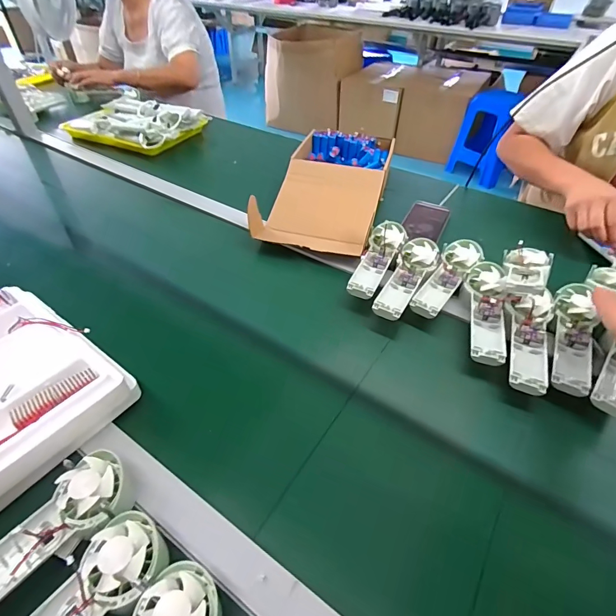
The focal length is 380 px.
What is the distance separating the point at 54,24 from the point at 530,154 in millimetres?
2100

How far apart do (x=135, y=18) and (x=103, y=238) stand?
79.2cm

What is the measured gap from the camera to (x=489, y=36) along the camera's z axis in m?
2.19

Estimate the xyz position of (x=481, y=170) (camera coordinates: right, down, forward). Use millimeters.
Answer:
(1008, -799, 2206)

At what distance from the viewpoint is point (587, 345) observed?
1.616ft

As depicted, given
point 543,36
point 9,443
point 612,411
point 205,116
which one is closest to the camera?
point 9,443

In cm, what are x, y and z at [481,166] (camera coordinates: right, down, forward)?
(100.2, -82.1, 219.4)

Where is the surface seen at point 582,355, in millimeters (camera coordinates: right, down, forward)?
(356, 62, 492)

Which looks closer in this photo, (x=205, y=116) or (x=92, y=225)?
(x=205, y=116)

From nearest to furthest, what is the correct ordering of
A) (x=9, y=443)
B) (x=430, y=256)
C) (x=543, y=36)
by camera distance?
1. (x=9, y=443)
2. (x=430, y=256)
3. (x=543, y=36)

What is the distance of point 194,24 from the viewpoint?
1.24 m

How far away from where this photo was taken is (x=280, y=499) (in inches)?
19.12

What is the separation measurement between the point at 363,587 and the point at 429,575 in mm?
79

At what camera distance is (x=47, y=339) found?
1.446 ft

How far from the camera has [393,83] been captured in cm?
247.6

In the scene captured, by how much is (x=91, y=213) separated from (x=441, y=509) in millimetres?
1324

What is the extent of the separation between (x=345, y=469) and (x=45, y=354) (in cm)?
38.9

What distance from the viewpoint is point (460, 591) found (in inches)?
16.75

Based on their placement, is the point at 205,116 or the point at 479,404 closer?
the point at 479,404

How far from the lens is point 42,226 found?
46.63 inches

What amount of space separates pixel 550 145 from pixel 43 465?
39.11 inches

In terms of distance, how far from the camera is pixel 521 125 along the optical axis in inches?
30.70

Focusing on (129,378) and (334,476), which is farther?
(334,476)
